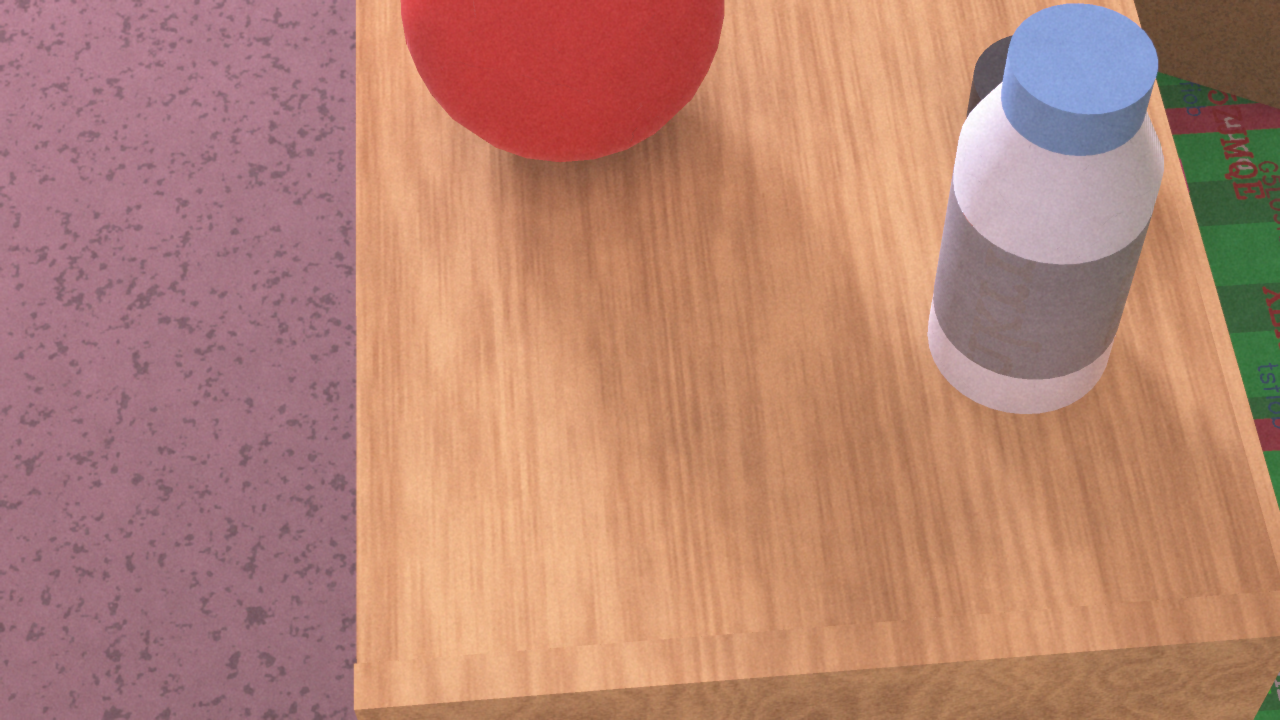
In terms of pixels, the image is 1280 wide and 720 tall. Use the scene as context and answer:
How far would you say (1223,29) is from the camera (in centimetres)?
87.2

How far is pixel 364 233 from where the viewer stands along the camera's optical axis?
526 millimetres

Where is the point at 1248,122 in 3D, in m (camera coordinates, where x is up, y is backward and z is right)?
(0.102, -0.893, 0.261)

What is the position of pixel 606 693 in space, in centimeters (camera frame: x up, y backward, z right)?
(-7.3, -45.6, -0.7)

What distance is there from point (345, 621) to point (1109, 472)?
110.9 cm

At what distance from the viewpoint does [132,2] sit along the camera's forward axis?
188.1 centimetres

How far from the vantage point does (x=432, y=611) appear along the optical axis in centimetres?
46.6

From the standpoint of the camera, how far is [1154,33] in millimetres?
890

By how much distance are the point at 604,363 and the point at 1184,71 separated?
483 millimetres

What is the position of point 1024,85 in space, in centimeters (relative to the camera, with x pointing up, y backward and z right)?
(5.5, -41.7, 7.7)

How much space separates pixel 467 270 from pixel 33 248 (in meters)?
1.296

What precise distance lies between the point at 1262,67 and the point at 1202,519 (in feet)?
1.492

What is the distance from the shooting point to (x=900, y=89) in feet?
1.802

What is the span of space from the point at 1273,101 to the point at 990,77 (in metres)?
0.408

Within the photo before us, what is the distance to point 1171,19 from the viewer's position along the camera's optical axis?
0.880 meters

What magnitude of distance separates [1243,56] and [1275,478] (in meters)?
0.193

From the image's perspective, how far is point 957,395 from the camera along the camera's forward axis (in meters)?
0.496

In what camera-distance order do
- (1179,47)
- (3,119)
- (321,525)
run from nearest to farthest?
(1179,47) → (321,525) → (3,119)

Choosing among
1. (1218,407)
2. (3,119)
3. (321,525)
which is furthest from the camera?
(3,119)

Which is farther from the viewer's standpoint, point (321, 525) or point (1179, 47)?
point (321, 525)

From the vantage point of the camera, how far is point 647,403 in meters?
0.496

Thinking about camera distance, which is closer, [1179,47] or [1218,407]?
[1218,407]
